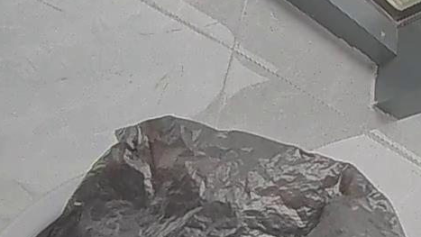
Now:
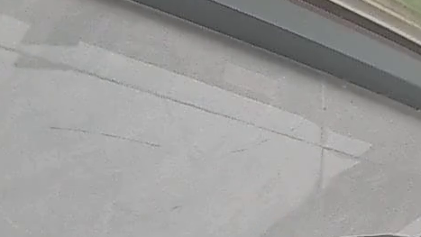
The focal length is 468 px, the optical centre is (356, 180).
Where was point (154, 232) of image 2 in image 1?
[38, 100]
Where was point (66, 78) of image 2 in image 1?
out of view
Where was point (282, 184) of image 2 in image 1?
[183, 79]
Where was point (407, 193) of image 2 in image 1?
[308, 118]
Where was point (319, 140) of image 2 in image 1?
[231, 44]
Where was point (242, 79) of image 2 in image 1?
out of view
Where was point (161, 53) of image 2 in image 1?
out of view
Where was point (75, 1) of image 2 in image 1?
out of view
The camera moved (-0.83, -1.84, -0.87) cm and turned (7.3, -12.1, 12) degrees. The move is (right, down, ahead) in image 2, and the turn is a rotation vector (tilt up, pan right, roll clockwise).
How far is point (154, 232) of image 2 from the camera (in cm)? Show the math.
Match in image 1: (38, 100)
Lens distortion: too large to triangulate
Depth by eye ~ 40.4 cm
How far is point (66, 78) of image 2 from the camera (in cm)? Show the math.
Match in image 1: out of view, so can't triangulate
Depth by eye ~ 40.6 cm
